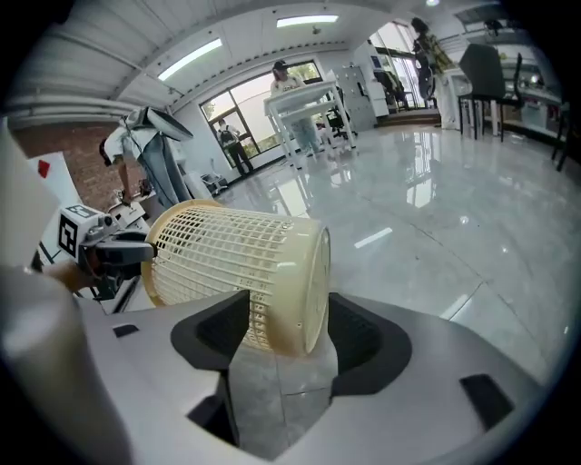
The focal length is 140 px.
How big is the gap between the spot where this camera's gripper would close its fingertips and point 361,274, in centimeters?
22.6

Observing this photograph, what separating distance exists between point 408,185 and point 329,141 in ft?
9.76

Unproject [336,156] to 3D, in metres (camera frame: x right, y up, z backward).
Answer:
(0.499, 0.745, -1.283)

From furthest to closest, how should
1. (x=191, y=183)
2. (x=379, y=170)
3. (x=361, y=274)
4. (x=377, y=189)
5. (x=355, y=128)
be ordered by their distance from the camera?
(x=355, y=128) > (x=191, y=183) > (x=379, y=170) > (x=377, y=189) > (x=361, y=274)

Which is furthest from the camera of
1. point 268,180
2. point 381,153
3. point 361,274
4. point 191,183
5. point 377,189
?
point 191,183

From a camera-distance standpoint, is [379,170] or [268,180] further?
[268,180]

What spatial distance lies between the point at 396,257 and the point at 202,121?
4658 millimetres

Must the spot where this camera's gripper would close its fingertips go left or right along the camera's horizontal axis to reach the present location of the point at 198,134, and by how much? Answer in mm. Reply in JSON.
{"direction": "left", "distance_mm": 2438}

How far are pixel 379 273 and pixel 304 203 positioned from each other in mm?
476

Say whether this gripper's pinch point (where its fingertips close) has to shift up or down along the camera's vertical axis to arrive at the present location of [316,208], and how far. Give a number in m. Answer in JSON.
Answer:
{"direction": "up", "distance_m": 0.138}

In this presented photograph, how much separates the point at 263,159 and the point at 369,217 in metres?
3.83

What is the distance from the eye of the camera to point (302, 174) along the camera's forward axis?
115.4cm

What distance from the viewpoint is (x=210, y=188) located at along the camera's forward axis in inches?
117.88

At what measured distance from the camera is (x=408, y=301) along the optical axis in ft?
0.58

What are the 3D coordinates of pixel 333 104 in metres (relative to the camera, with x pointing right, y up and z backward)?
(0.507, 1.377, -1.179)

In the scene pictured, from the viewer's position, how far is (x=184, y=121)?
2625mm

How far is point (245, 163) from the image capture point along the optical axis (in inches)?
129.80

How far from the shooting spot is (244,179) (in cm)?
321.2

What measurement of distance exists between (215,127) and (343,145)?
3.51m

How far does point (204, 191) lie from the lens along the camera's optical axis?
106.03 inches

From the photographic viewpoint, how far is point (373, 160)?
0.80m

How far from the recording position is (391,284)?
0.699 ft

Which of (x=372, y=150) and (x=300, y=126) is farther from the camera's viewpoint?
(x=300, y=126)

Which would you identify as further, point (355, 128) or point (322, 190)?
point (355, 128)

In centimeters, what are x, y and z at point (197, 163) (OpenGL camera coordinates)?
(-252.7, 183.3, -321.7)

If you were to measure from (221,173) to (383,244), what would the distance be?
4.18 metres

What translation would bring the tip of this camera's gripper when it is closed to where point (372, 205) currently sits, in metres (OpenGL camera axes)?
(0.296, 0.132, -0.317)
